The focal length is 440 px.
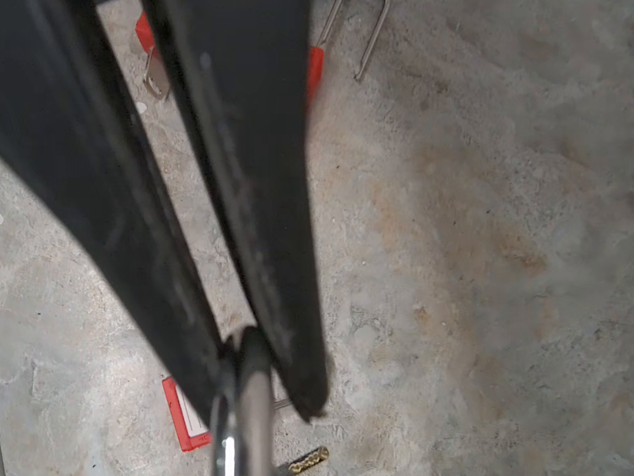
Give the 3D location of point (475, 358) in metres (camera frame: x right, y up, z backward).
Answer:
(0.082, -0.063, -0.251)

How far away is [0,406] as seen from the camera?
231 mm

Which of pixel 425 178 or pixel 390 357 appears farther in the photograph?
pixel 425 178

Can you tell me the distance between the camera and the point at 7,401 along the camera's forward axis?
23.2 centimetres

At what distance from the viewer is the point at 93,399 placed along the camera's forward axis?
235 mm

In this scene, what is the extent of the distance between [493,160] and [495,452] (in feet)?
0.48

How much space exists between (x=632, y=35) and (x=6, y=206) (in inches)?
14.53

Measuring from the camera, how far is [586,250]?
0.27 m

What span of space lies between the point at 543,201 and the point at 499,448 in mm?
126

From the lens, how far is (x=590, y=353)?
255 mm

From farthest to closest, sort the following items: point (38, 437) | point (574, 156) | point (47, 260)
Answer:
point (574, 156) → point (47, 260) → point (38, 437)

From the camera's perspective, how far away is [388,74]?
288 millimetres

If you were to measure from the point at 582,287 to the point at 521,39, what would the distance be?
0.13 meters

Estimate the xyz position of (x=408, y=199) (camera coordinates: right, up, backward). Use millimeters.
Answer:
(47, 17, -271)

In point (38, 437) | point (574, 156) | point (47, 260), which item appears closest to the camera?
point (38, 437)

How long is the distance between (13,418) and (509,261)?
299mm

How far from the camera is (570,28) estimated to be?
298 mm

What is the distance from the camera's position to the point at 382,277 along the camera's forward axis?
0.26 meters

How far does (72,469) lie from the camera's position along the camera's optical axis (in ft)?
0.73

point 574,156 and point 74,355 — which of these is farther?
point 574,156

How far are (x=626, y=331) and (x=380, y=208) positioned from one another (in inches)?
5.40

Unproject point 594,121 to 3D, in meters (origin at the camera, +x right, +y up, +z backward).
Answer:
(0.143, 0.053, -0.286)

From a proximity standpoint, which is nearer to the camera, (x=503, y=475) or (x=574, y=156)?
(x=503, y=475)
